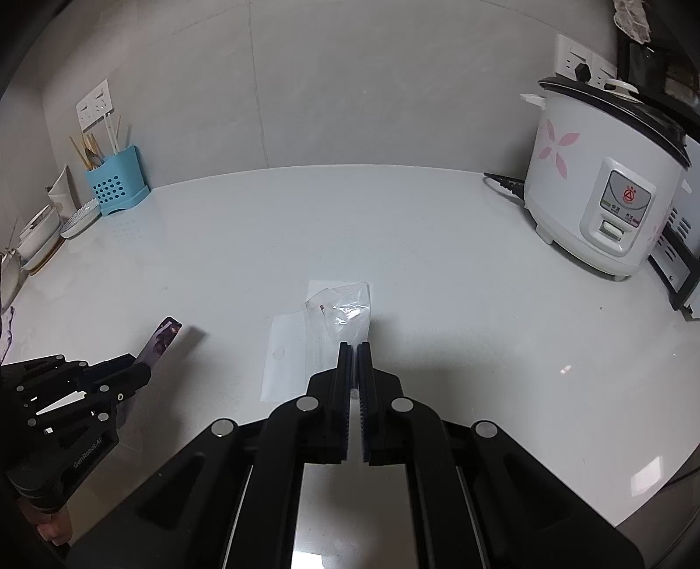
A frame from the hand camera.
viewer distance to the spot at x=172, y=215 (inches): 14
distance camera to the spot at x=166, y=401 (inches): 6
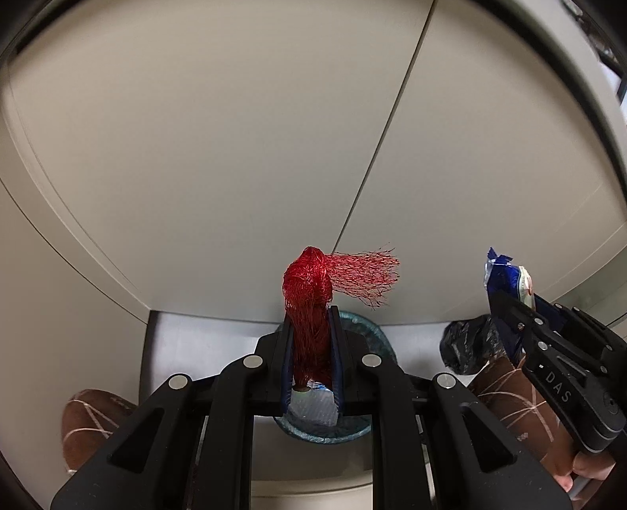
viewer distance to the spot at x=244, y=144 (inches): 7
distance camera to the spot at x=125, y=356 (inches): 16
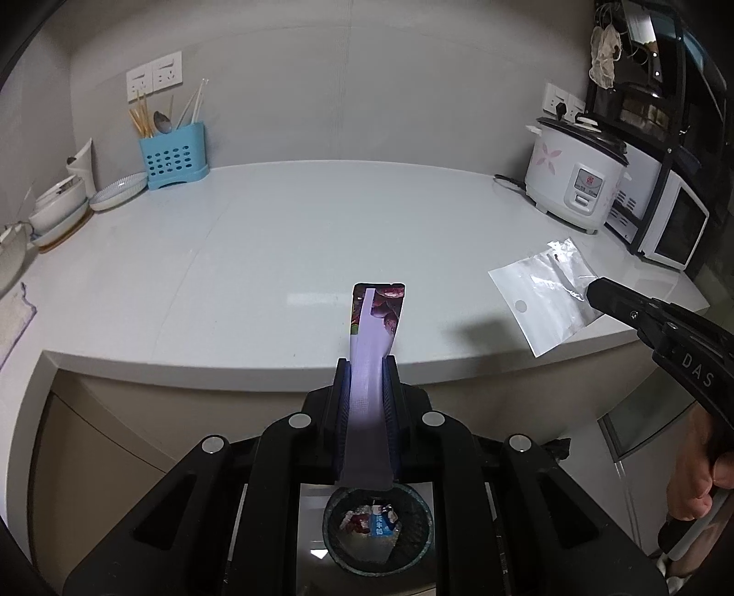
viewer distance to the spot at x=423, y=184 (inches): 20
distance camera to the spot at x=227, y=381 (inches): 8
